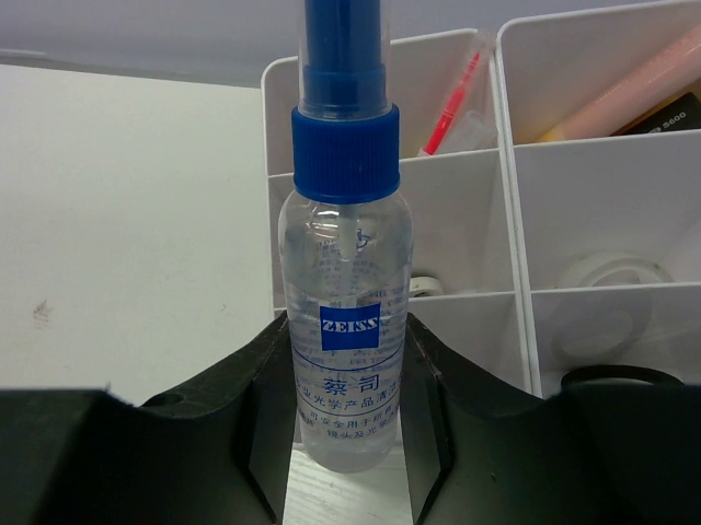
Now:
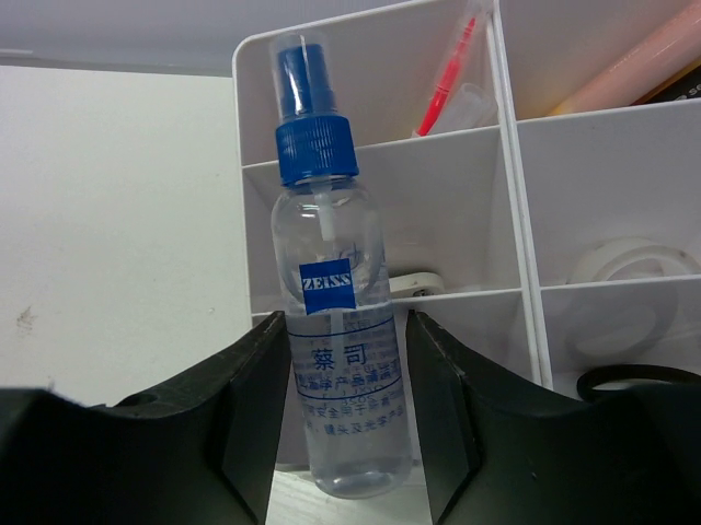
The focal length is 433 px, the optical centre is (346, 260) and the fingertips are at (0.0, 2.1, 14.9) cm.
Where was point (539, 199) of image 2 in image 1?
[532, 213]
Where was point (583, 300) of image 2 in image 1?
[569, 304]
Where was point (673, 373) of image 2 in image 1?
[646, 373]
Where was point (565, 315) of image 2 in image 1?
[553, 318]
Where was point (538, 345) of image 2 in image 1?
[528, 345]
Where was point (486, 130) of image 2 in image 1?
[487, 152]
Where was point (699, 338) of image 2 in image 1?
[670, 341]
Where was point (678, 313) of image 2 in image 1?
[652, 318]
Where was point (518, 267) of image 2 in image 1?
[512, 273]
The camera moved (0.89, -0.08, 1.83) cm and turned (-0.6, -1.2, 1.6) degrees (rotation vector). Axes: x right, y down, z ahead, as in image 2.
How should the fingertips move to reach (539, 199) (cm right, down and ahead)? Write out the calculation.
Match in image 1: (532, 213)
Lens distortion: small
Without the rotation = (532, 213) rotated by (0.6, 1.2, -1.6) degrees = (542, 203)
Parallax in y = 203 - 199 = 4 px, too small to triangulate
Depth by eye ≈ 17.1 cm
Right of the camera = (x - centre x) × depth / focal length = (539 - 346) × 17.1 / 433 = 7.6 cm
Down from the camera = (y - centre y) × depth / focal length = (199 - 260) × 17.1 / 433 = -2.4 cm
From the fingertips = (right, down, depth) - fingertips = (7.6, -2.4, 17.1) - (0.0, 2.1, 14.9) = (7.6, -4.5, 2.2) cm
Between the fingers? no
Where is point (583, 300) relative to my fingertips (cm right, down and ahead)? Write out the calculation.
Match in image 1: (569, 304)
Lens distortion: small
Without the rotation = (569, 304) rotated by (0.6, 1.2, -1.6) degrees = (581, 293)
Parallax in y = 293 - 300 = -7 px, too small to triangulate
Depth by eye ≈ 13.9 cm
Right of the camera = (x - centre x) × depth / focal length = (583 - 346) × 13.9 / 433 = 7.6 cm
Down from the camera = (y - centre y) × depth / focal length = (300 - 260) × 13.9 / 433 = 1.3 cm
From the fingertips = (right, down, depth) - fingertips = (7.6, 1.3, 13.9) - (0.0, 2.1, 14.9) = (7.6, -0.8, -1.0) cm
Between the fingers? no
